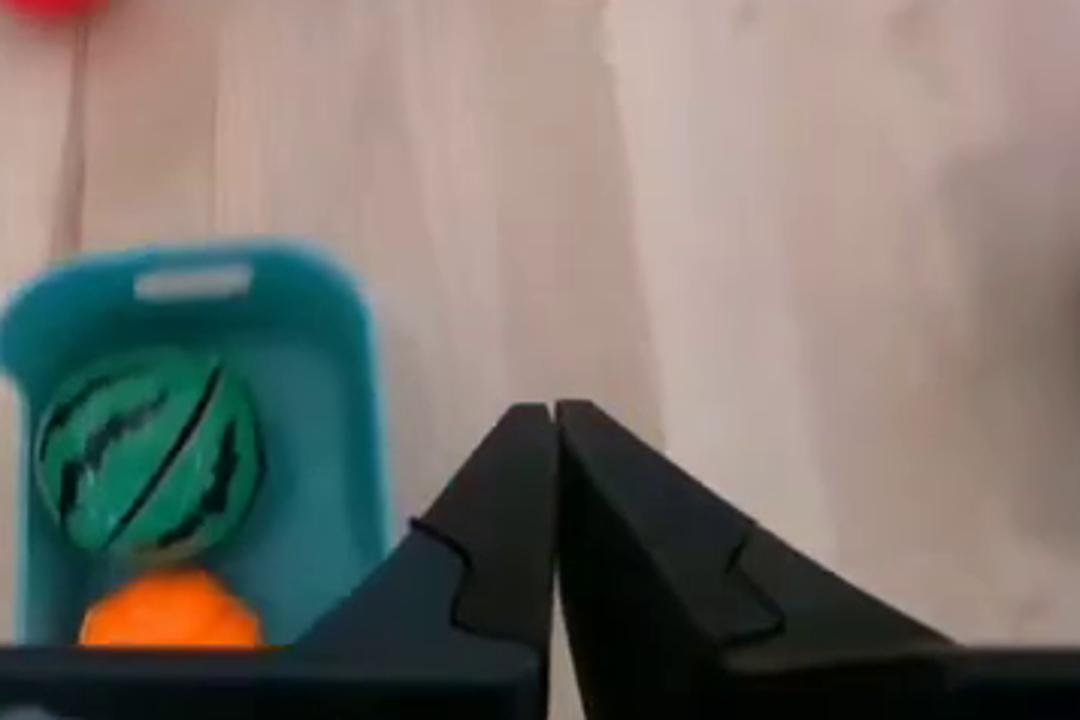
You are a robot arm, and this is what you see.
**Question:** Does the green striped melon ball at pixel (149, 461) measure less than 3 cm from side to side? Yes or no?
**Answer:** no

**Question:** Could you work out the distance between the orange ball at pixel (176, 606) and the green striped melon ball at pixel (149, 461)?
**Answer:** 3.8 cm

